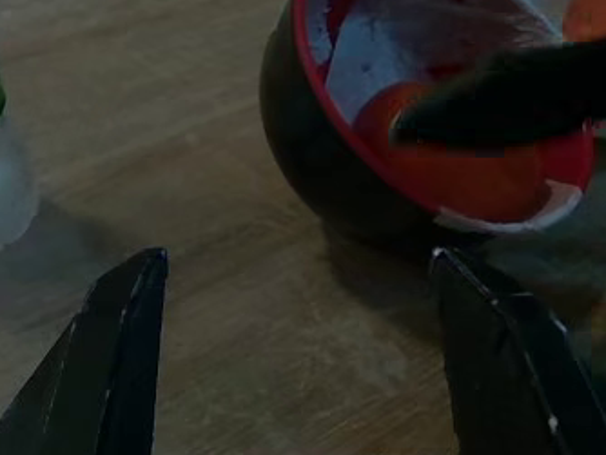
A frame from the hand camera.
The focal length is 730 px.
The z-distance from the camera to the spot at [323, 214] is 25 centimetres.
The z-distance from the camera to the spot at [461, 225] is 22 centimetres.
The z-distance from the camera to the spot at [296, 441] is 21 centimetres.
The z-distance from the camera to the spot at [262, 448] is 21 centimetres.
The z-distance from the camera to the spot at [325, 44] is 27 centimetres.
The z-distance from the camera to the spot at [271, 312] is 25 centimetres.
